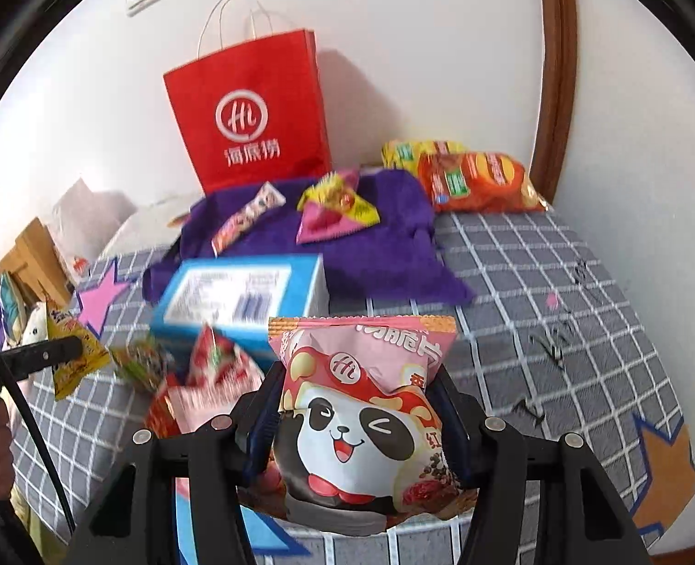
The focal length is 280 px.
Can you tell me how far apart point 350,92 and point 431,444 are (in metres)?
0.540

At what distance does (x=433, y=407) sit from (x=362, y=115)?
0.524 m

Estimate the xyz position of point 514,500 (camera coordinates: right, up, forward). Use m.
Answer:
(0.037, -0.048, 0.040)

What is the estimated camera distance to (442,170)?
14.22 inches

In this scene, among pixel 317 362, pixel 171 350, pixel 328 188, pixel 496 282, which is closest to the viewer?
pixel 317 362

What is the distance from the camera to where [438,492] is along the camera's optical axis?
5.9 centimetres

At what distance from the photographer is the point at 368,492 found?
2.25 inches

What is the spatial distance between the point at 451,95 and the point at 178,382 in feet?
2.014

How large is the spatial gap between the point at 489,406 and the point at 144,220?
0.680 m

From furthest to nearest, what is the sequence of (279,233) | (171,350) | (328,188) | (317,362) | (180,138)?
(180,138)
(279,233)
(328,188)
(171,350)
(317,362)

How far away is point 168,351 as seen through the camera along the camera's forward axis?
23.3cm

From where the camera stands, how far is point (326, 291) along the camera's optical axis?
26.3 centimetres

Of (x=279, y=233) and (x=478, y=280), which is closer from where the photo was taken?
(x=478, y=280)

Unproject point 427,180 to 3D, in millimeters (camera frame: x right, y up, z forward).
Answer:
(111, 146, 371)

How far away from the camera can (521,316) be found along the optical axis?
23.7 centimetres

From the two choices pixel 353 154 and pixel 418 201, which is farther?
pixel 353 154

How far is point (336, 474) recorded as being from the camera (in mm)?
60

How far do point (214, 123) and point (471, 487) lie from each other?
1.592 ft

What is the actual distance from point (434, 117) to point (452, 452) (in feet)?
1.856

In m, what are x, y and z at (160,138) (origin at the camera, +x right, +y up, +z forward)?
(-0.402, 0.313, 0.452)

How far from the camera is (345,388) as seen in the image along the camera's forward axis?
81 millimetres

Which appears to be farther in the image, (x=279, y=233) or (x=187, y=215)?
(x=187, y=215)

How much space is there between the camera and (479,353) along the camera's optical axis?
0.219m
